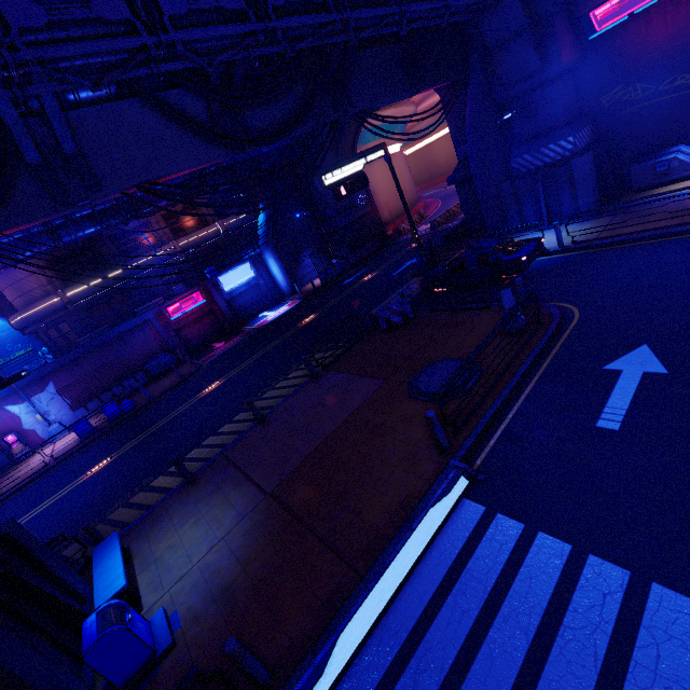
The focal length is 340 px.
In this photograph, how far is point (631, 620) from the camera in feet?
13.9

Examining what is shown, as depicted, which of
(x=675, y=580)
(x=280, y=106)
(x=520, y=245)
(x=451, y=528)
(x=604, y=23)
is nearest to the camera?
(x=675, y=580)

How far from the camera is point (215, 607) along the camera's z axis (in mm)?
6754

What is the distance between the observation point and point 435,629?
5051 mm

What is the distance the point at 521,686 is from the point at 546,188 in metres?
18.9

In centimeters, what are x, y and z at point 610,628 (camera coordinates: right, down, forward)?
(329, 350, 427)

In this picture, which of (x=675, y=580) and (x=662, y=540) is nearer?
(x=675, y=580)

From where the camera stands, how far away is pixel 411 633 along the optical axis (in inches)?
202

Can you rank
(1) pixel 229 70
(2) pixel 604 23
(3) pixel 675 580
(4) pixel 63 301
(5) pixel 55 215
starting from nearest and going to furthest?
(3) pixel 675 580
(5) pixel 55 215
(1) pixel 229 70
(2) pixel 604 23
(4) pixel 63 301

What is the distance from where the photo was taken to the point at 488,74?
16312 millimetres

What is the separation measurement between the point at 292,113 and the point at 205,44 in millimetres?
5642

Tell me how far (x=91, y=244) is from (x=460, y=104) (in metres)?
31.0

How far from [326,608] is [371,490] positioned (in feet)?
7.78

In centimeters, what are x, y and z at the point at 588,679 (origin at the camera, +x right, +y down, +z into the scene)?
(281, 387, 398)

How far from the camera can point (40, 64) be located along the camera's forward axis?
18.6ft

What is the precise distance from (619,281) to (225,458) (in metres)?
13.9

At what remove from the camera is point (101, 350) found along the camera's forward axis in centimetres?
2580

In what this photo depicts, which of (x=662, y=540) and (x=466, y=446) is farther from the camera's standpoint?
(x=466, y=446)

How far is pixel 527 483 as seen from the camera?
637cm

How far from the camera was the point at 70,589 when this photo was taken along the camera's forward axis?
8102 mm

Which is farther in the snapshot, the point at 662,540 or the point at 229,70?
the point at 229,70

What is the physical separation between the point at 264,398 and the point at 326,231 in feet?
74.6

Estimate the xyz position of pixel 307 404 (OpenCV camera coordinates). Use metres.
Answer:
(-1.33, 2.14, 12.33)
